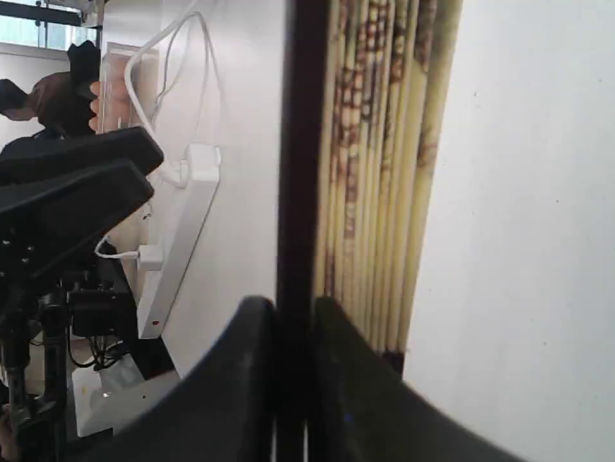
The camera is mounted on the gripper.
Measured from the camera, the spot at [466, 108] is 27 centimeters away.
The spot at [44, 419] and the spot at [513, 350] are 123 centimeters apart.
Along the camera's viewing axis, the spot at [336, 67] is 11 centimeters out.
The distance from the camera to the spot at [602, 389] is 21 centimeters.
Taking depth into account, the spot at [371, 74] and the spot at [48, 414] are 133 centimeters apart.
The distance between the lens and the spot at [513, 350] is 25 centimeters.
